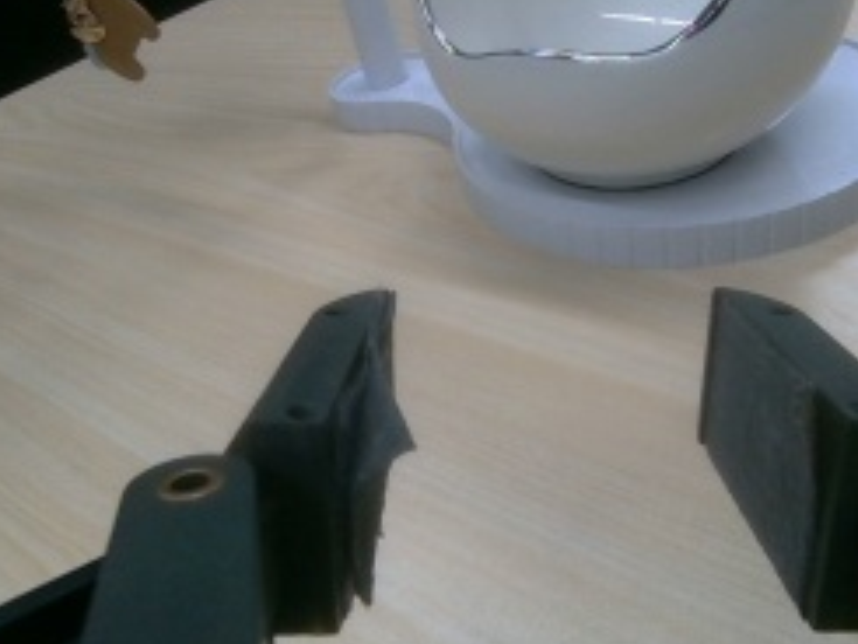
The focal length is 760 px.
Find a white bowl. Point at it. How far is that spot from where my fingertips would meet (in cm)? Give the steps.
Where the fingertips would meet: pixel (541, 341), depth ≈ 11.2 cm
White bowl: pixel (635, 1), depth ≈ 27.8 cm
Forward = object depth − fingertip depth = 27.8 − 11.2 = 16.6 cm
Right of the fingertips ≈ 4.8 cm
Down from the fingertips ≈ -11.5 cm
Distance = √(forward² + right² + down²) = √(16.6² + 4.8² + (-11.5)²) = 20.8 cm
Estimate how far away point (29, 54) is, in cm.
70.4
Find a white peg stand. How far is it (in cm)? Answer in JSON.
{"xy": [821, 169], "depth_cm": 23.6}
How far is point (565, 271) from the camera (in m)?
0.24
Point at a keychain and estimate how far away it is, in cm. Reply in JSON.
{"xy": [113, 26], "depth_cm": 30.5}
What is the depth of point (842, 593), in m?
0.07
